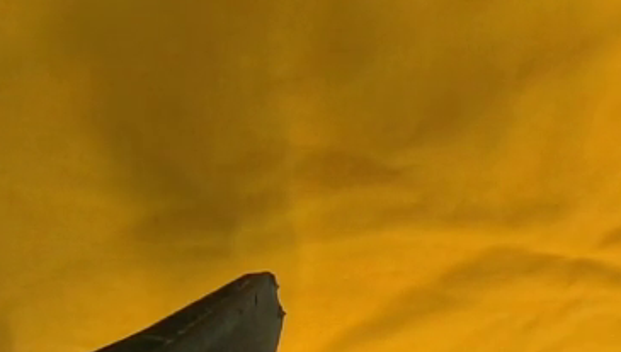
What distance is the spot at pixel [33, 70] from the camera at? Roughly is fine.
Depth: 0.15 metres.

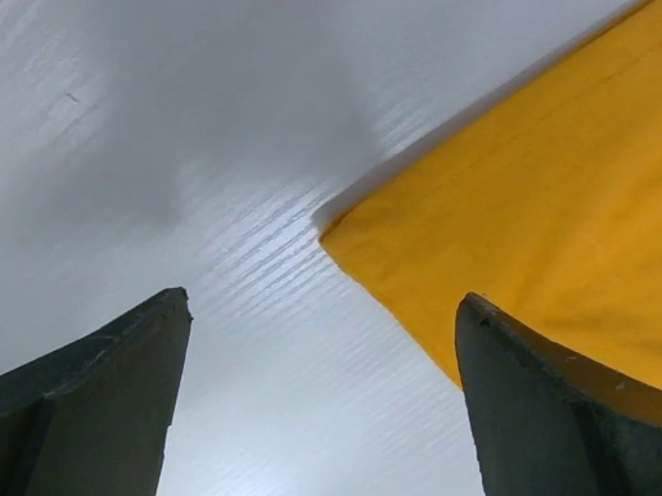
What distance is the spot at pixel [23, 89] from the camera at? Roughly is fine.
Depth: 0.14 metres.

